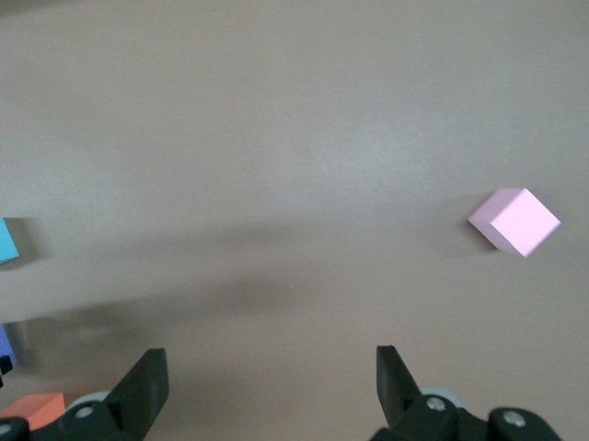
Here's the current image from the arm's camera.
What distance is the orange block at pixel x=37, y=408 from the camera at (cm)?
Roughly 49.6 cm from the viewpoint.
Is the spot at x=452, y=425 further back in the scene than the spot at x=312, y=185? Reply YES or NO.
NO
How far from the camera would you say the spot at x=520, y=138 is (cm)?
Its depth is about 47.9 cm.
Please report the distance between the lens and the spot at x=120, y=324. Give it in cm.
I'd estimate 52.7 cm.
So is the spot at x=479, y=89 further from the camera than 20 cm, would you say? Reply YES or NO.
YES
